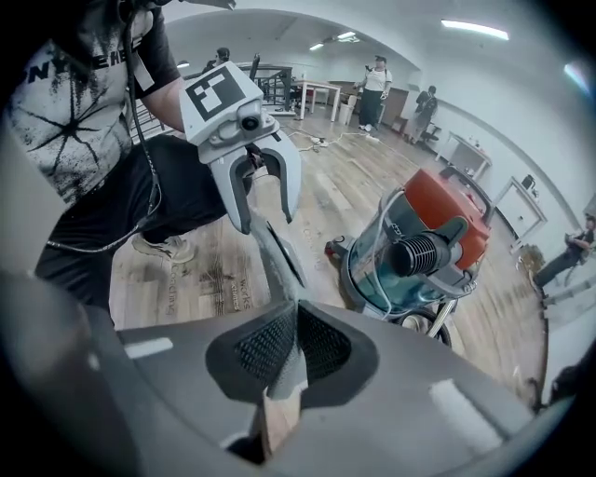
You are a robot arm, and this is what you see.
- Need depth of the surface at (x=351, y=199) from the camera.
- Approximately 0.837 m.
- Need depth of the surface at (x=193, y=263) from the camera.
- Approximately 0.484 m.
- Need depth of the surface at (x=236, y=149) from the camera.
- Approximately 0.146 m.
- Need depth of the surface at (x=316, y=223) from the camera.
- Approximately 0.683 m.
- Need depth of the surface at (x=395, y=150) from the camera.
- Approximately 1.895 m.
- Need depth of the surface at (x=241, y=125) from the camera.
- Approximately 0.122 m.
